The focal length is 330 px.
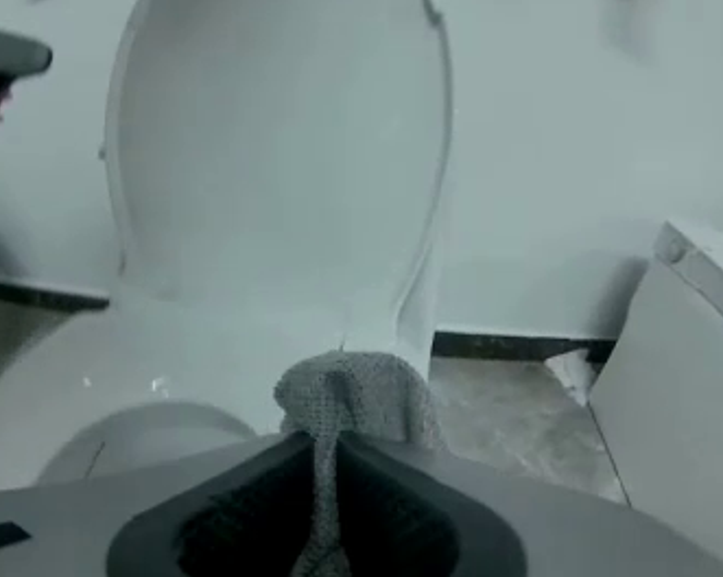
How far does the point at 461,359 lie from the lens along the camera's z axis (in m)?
0.90

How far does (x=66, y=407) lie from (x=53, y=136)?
763 millimetres

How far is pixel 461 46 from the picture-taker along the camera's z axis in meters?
0.52

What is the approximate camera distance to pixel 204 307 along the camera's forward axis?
0.31 metres

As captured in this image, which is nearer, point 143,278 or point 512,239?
point 143,278

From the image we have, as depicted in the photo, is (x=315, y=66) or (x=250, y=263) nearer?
(x=315, y=66)

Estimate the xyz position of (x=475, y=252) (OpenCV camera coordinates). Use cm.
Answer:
(26.0, -8.0, 74.2)

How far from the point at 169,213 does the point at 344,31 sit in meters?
0.26

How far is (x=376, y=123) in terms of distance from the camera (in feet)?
0.94

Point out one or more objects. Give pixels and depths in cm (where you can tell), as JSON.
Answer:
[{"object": "seat", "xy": [114, 352], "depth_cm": 25.4}, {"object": "grey cloth", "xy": [341, 396]}]

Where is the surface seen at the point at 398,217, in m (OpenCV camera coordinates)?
(0.036, -0.067, 0.311)

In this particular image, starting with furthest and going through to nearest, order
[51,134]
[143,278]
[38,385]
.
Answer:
[51,134] → [143,278] → [38,385]

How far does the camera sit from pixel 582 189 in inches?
26.22

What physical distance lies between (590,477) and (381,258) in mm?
758

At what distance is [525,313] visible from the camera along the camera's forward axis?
84.3cm

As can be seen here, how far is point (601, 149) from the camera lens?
61.8 centimetres

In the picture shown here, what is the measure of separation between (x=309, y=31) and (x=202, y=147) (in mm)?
158

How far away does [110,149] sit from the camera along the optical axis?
27.8cm
